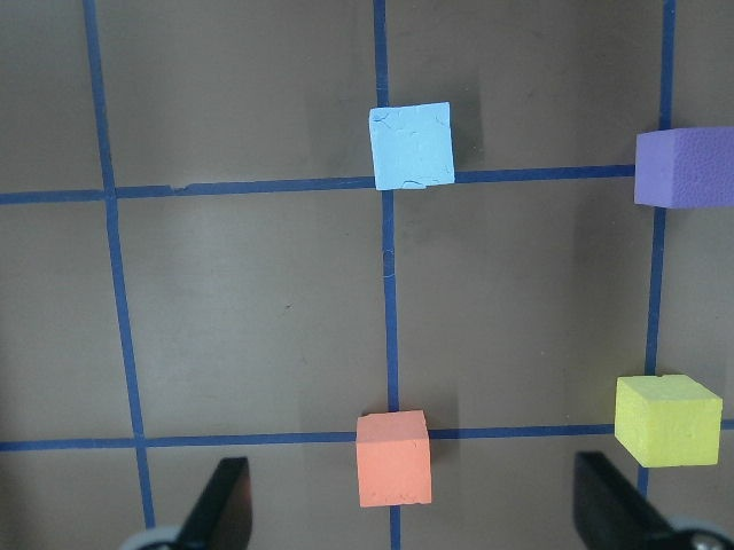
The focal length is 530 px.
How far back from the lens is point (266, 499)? 0.524 meters, roughly.
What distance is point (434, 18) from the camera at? I'd estimate 0.441 meters.
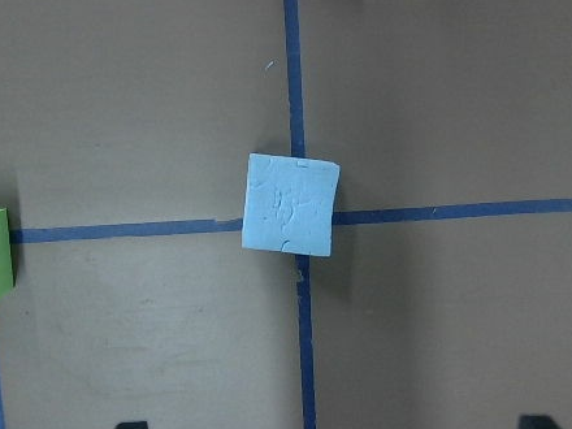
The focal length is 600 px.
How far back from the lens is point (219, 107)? 0.439 meters, roughly.
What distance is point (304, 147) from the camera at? I'd estimate 0.445 meters.
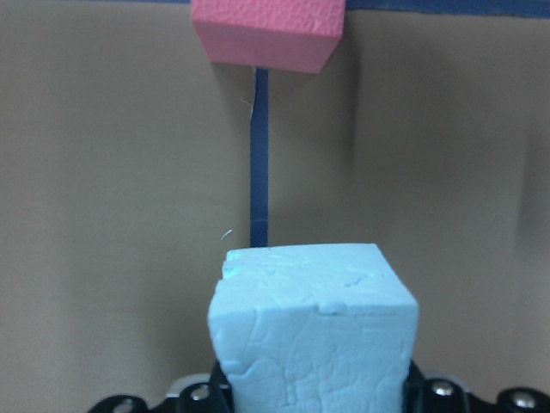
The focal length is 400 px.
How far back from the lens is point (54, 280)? 0.221 meters, roughly.
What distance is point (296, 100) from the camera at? I'd estimate 0.218 meters.
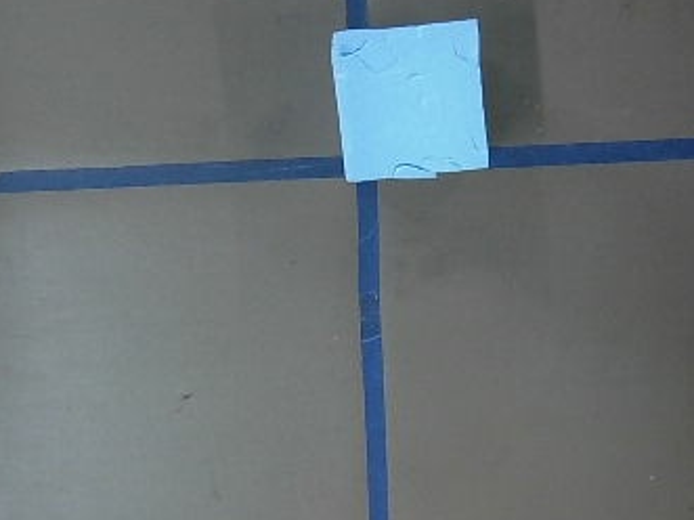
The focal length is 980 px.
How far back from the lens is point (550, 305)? 0.475 meters, roughly.
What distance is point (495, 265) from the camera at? I'd estimate 0.473 meters.
